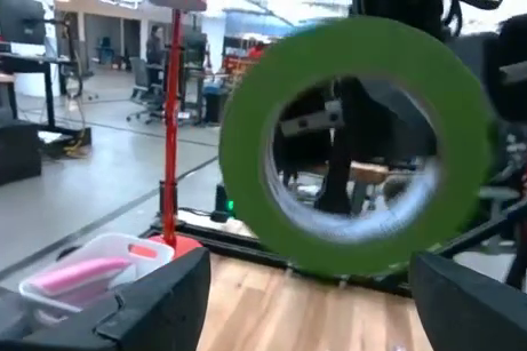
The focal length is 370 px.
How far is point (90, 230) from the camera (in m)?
2.564
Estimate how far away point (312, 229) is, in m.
0.177
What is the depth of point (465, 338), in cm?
8.0
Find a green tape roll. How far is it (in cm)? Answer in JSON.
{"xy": [333, 245], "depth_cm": 17.6}
